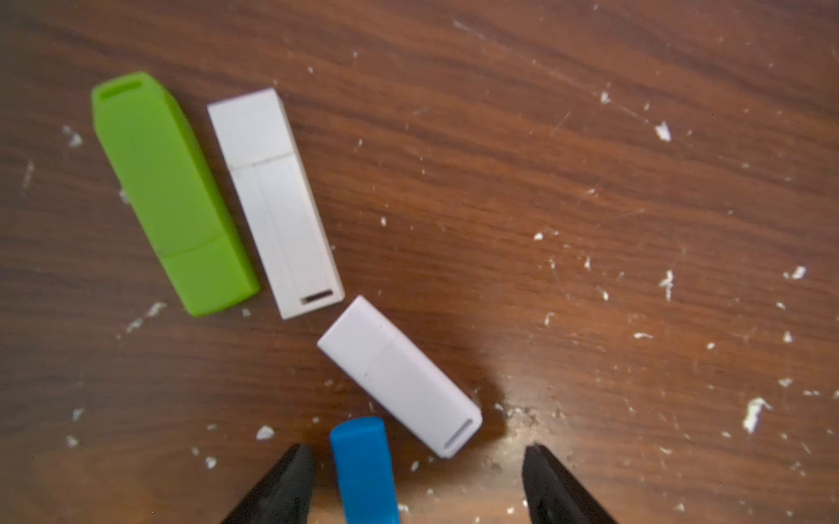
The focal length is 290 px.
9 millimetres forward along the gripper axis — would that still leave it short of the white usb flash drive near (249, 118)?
yes
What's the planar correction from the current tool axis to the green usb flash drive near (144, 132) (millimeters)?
Before approaching the green usb flash drive near (144, 132), the arm must first move 65 millimetres left and 85 millimetres up.
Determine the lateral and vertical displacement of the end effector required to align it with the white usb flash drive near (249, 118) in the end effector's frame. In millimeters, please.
Relative to where the gripper currently aims, the white usb flash drive near (249, 118) lies 43 millimetres left and 88 millimetres up.
